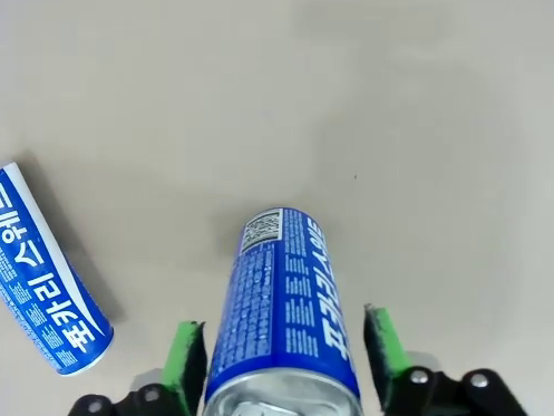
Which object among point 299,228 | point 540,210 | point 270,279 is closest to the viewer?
point 270,279

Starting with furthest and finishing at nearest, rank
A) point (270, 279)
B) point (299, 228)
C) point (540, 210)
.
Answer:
point (540, 210) > point (299, 228) > point (270, 279)

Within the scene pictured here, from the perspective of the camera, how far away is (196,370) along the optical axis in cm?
12.4

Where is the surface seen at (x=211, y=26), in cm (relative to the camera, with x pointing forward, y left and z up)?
(18.7, 3.3, 9.1)

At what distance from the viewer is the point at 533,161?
0.208 m

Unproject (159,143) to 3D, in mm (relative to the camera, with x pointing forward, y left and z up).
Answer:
(206, 62, 34)

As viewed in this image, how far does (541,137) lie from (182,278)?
0.762ft

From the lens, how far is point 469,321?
0.249 meters

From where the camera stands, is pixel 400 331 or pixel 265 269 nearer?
pixel 265 269

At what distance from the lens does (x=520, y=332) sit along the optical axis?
253 mm

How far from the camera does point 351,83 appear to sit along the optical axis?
0.197m

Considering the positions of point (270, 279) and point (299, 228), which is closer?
point (270, 279)

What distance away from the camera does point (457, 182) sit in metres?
0.215

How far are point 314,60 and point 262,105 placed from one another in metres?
0.035

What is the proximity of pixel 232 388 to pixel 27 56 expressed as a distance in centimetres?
20.6

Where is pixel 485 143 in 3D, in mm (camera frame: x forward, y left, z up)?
(206, -117, 38)

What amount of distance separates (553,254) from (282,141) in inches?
7.80

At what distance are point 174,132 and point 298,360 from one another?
0.144 meters

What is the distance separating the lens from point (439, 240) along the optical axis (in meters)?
0.227

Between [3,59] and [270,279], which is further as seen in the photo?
[3,59]

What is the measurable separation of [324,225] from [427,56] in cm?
10.8

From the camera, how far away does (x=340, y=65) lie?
0.636ft

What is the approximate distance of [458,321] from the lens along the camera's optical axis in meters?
0.248
